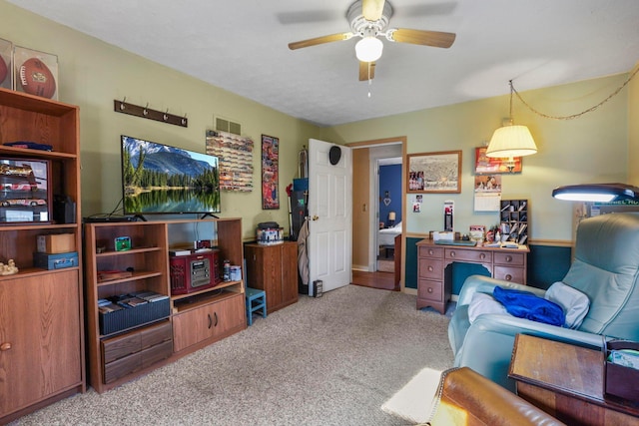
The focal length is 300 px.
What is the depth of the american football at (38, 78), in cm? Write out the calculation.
Edges: (38, 58), (38, 96)
Real size: about 23.2 cm
Apparent size = 96 - 58 = 38 px
Distance = focal length * real size / apparent size = 300 * 23.2 / 38 = 183.2 cm
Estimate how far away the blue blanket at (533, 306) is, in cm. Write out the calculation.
Edges: (493, 297), (565, 313)
Real size: about 39.9 cm
Apparent size = sqrt((565 - 493)^2 + (313 - 297)^2) = 74 px
Distance = focal length * real size / apparent size = 300 * 39.9 / 74 = 161.8 cm
